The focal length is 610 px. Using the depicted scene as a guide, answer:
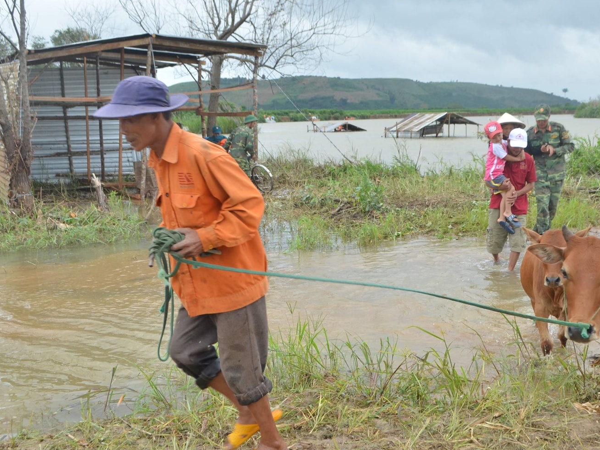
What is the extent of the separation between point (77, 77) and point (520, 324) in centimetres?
1200

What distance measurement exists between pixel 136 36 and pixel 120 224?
3723 millimetres

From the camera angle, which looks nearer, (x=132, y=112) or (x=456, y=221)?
(x=132, y=112)

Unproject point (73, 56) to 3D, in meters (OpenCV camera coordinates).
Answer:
(-4.65, -3.47, 12.85)

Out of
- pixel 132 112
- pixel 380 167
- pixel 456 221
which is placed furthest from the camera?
pixel 380 167

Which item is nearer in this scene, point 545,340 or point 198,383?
point 198,383

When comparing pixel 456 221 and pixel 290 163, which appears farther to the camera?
pixel 290 163

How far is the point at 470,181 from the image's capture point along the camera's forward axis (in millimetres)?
12539

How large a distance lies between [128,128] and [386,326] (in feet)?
11.2

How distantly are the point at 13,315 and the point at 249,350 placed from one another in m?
4.21

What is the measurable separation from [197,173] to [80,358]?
111 inches

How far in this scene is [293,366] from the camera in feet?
13.4

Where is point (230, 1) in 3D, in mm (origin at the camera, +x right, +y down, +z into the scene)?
(-2034, -6615, 18260)

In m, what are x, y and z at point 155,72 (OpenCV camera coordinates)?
(-3.00, -3.17, 12.89)

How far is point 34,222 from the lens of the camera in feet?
33.4

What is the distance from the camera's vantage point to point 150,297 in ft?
21.7

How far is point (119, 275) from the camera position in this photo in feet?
24.9

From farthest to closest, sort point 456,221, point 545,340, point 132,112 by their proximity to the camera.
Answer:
point 456,221
point 545,340
point 132,112

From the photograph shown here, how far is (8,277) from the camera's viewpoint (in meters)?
7.63

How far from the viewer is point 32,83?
12135 mm

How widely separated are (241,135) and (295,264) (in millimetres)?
5958

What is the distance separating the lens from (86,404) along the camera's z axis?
4074mm

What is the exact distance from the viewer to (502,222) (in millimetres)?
7082
